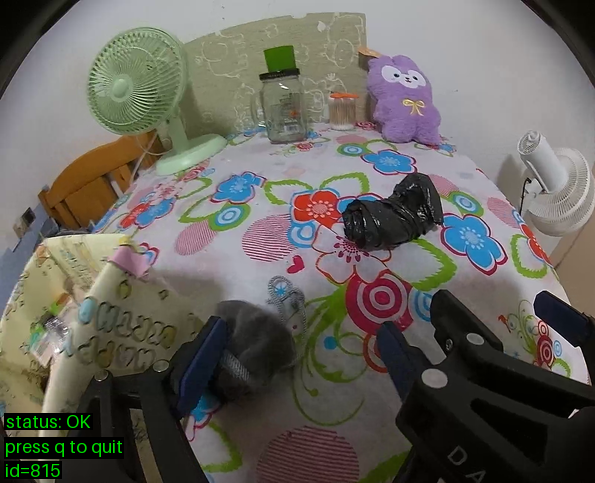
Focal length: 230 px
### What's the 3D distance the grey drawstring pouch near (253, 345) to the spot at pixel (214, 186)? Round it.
Approximately 26 centimeters

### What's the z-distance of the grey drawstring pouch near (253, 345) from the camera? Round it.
Approximately 11 centimeters

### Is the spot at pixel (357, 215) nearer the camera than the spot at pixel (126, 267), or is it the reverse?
The spot at pixel (126, 267)

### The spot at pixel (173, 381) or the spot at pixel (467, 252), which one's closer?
The spot at pixel (173, 381)

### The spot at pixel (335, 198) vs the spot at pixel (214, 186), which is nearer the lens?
The spot at pixel (335, 198)

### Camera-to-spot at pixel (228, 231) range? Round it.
Approximately 22 centimeters

